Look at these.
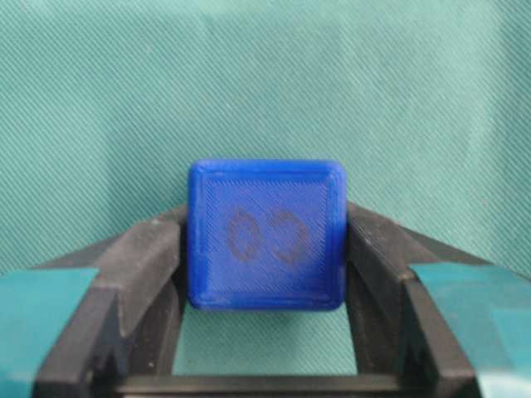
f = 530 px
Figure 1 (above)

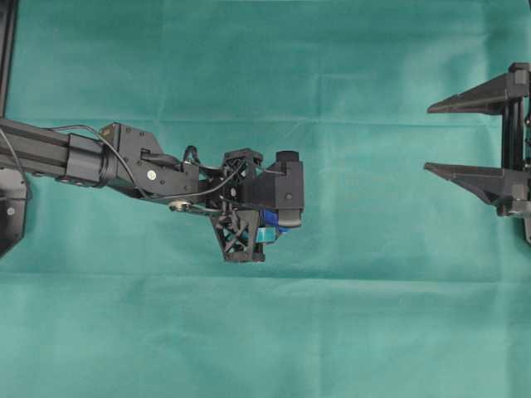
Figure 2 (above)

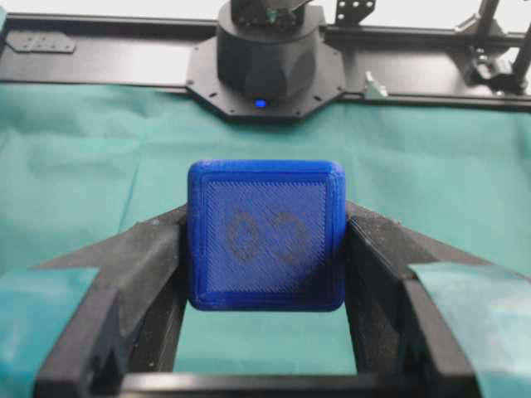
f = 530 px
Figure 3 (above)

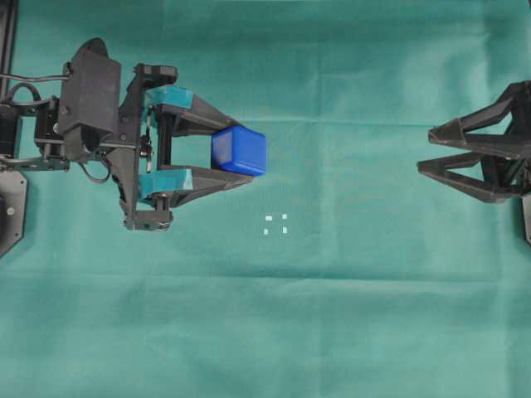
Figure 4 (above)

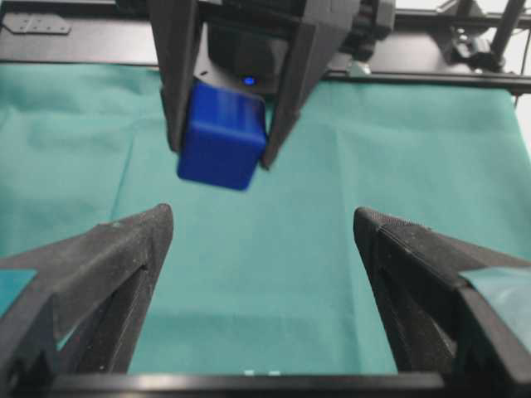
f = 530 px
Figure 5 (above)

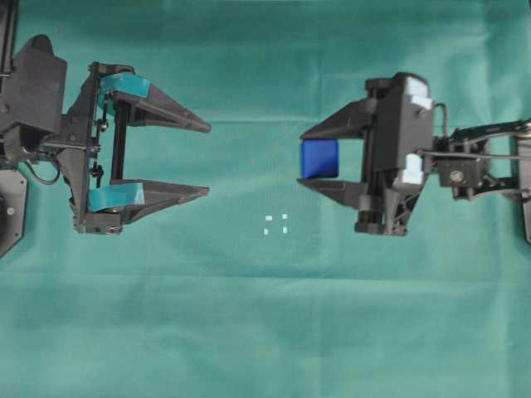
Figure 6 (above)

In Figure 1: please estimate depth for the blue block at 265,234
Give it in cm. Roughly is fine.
14
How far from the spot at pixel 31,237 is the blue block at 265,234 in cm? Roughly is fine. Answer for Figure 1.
9
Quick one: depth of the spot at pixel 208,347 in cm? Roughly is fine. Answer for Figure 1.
18
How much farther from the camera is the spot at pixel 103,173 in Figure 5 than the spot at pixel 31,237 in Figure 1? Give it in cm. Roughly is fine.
39
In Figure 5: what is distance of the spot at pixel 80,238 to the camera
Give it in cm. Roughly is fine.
12
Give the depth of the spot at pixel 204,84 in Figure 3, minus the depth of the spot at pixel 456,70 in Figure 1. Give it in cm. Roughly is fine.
46
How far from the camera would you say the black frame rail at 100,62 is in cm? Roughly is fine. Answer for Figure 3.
72
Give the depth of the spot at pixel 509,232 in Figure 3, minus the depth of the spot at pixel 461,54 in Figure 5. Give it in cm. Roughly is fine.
-21
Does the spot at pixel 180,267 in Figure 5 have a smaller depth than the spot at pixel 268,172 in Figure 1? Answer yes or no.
No.
